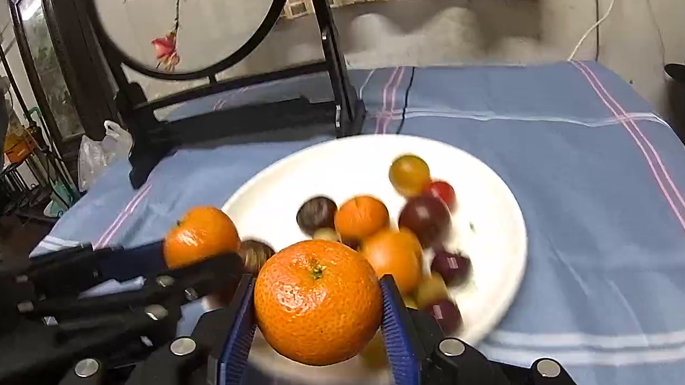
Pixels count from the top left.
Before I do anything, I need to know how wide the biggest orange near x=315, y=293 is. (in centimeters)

4.2

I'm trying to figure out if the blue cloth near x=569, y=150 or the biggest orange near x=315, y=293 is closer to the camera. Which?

biggest orange

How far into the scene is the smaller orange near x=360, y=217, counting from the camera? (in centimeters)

25.4

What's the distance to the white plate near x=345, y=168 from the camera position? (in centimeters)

34.3

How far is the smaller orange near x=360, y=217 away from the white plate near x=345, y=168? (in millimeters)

100

